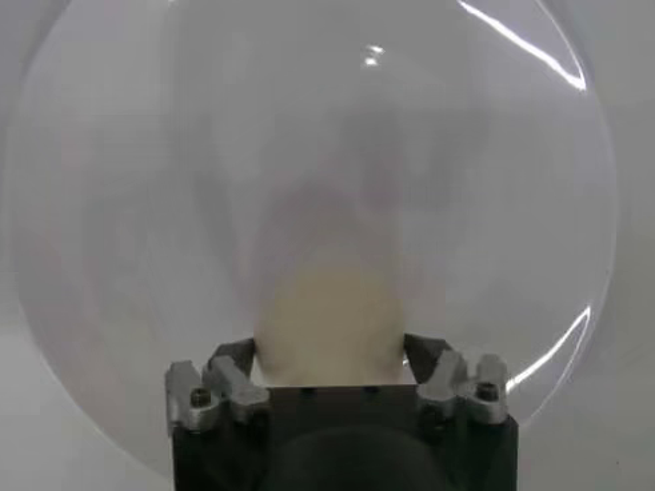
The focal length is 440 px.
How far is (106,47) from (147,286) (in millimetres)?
126

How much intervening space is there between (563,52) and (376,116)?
0.113 meters

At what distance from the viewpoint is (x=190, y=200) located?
0.796ft

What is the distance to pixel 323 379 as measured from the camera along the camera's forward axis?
226 mm

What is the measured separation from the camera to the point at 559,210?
260mm

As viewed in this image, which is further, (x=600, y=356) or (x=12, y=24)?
(x=600, y=356)

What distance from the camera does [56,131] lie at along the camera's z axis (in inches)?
8.79

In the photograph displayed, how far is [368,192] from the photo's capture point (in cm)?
25.2

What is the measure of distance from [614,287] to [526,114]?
0.120m

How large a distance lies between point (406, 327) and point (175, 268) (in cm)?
13.4

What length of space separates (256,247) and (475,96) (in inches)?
5.97

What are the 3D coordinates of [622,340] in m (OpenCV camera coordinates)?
(0.183, 0.059, 0.274)

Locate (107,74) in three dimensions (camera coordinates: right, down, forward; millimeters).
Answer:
(-115, -89, 228)

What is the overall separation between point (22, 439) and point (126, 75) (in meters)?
0.208

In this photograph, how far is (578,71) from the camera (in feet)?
0.843

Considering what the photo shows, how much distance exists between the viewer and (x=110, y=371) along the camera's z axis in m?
0.236

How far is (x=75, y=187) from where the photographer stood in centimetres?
22.9

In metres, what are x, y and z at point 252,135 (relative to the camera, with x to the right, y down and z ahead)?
(-0.042, -0.061, 0.246)

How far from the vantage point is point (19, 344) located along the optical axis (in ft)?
0.791

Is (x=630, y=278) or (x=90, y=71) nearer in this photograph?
(x=90, y=71)

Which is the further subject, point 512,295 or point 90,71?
point 512,295
